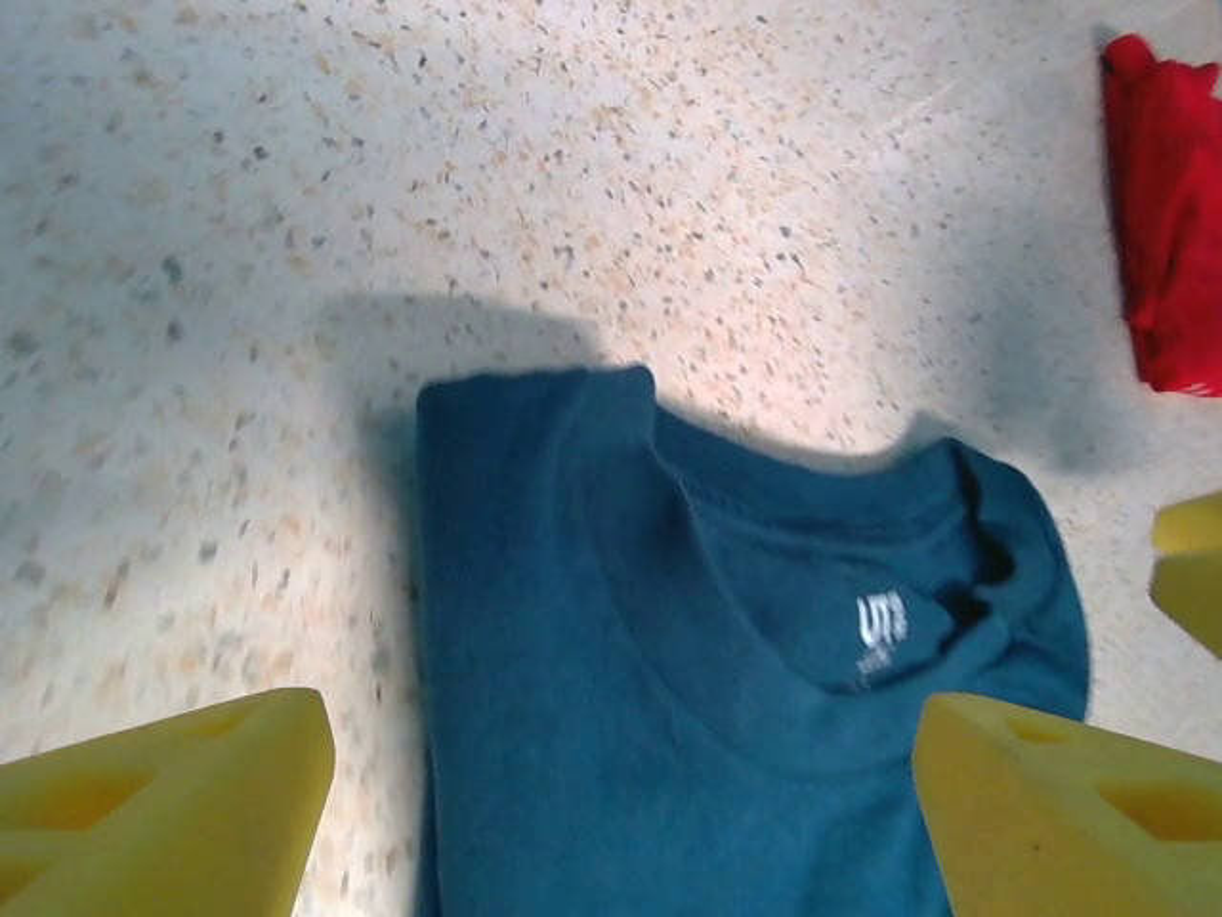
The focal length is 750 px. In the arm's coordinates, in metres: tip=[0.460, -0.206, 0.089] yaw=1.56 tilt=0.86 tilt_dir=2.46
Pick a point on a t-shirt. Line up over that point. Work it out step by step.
T-shirt: at (690, 639)
Going straight down, the gripper lands at: (447, 681)
Offset right in the picture ≈ 0.049 m
Offset up in the picture ≈ 0.007 m
Picture right, in the arm's axes = (cos(yaw), sin(yaw)) = (cos(1.56), sin(1.56)) = (0.011, 1.000)
Picture up, in the arm's axes = (-sin(yaw), cos(yaw)) = (-1.000, 0.011)
Move = offset right × picture right + offset up × picture up = 0.049 × (0.011, 1.000) + 0.007 × (-1.000, 0.011) = (-0.006, 0.049) m
New position = tip + move = (0.460, -0.206) + (-0.006, 0.049) = (0.454, -0.157) m
Length of the move = √((-0.006)² + 0.049²) = 0.049 m
Lined up to begin with (within 0.02 m)? 0.049 ≥ 0.02, so no
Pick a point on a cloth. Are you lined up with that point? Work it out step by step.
Cloth: at (1159, 106)
Going straight down, the gripper lands at: (447, 681)
Offset right in the picture ≈ 0.351 m
Offset up in the picture ≈ 0.249 m
Picture right, in the arm's axes = (cos(yaw), sin(yaw)) = (cos(1.56), sin(1.56)) = (0.011, 1.000)
Picture up, in the arm's axes = (-sin(yaw), cos(yaw)) = (-1.000, 0.011)
Move = offset right × picture right + offset up × picture up = 0.351 × (0.011, 1.000) + 0.249 × (-1.000, 0.011) = (-0.245, 0.354) m
New position = tip + move = (0.460, -0.206) + (-0.245, 0.354) = (0.215, 0.148) m
Length of the move = √((-0.245)² + 0.354²) = 0.431 m
Lined up (within 0.02 m)? 0.431 ≥ 0.02, so no
